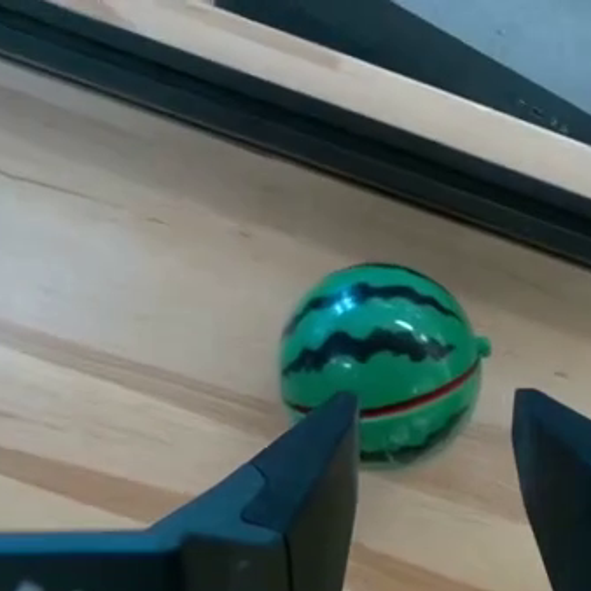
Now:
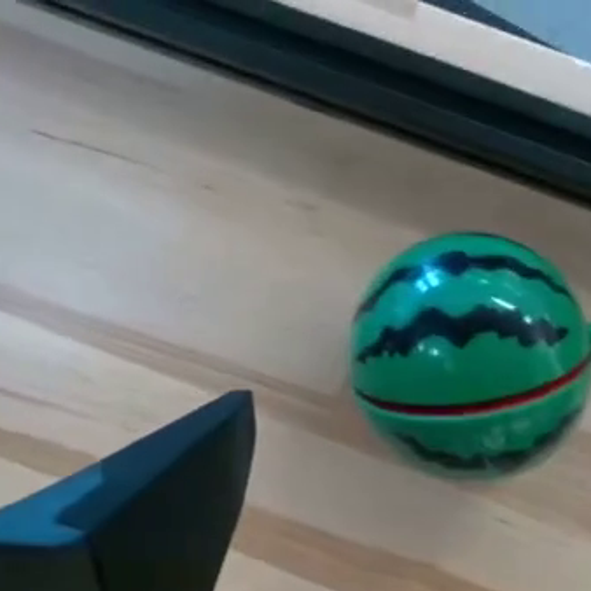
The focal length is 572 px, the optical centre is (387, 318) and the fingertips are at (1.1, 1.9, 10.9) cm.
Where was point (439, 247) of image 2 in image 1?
[349, 278]
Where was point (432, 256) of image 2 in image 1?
[343, 286]
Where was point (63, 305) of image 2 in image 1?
[26, 326]
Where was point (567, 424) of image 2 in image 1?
[455, 422]
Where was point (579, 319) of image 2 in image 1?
[468, 335]
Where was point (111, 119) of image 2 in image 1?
[64, 159]
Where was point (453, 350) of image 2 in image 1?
[358, 366]
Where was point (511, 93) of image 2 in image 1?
[411, 139]
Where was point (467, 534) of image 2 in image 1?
[386, 515]
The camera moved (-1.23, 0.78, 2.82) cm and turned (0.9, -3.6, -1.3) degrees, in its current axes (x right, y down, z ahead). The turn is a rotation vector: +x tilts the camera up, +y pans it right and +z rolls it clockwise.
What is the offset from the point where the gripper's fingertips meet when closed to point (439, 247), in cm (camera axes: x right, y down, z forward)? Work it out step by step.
In image 1: (349, 278)
Lens distortion: small
With the camera's turn undone = (349, 278) rotated by (-0.9, 3.6, 1.3) degrees = (386, 287)
Parallax in x = 386 - 439 = -53 px
Pixels from centre = 386 - 387 = -1 px
Depth = (focal length × move right - pixels from centre × move ahead) / parallax = (572 × (-1.23) - (-1) × 2.82) / (-53) = (-703.56 - (-2.82)) / (-53) = -700.74 / (-53) = 13.2 cm
Right of the camera = (x - centre x) × depth / focal length = (439 - 387) × 13.2 / 572 = 1.2 cm
Down from the camera = (y - centre y) × depth / focal length = (247 - 318) × 13.2 / 572 = -1.6 cm
Offset = (right, down, depth) - fingertips = (1.2, -1.6, 13.2) - (1.1, 1.9, 10.9) = (0.1, -3.5, 2.3) cm
Between the fingers? no
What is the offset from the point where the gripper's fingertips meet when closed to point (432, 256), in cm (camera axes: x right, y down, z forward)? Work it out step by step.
In image 1: (343, 286)
Lens distortion: small
With the camera's turn undone = (343, 286) rotated by (-0.9, 3.6, 1.3) degrees = (380, 295)
Parallax in x = 380 - 432 = -52 px
Pixels from centre = 380 - 387 = -7 px
Depth = (focal length × move right - pixels from centre × move ahead) / parallax = (572 × (-1.23) - (-7) × 2.82) / (-52) = (-703.56 - (-19.74)) / (-52) = -683.82 / (-52) = 13.2 cm
Right of the camera = (x - centre x) × depth / focal length = (432 - 387) × 13.2 / 572 = 1.0 cm
Down from the camera = (y - centre y) × depth / focal length = (256 - 318) × 13.2 / 572 = -1.4 cm
Offset = (right, down, depth) - fingertips = (1.0, -1.4, 13.2) - (1.1, 1.9, 10.9) = (-0.1, -3.3, 2.3) cm
Between the fingers? no
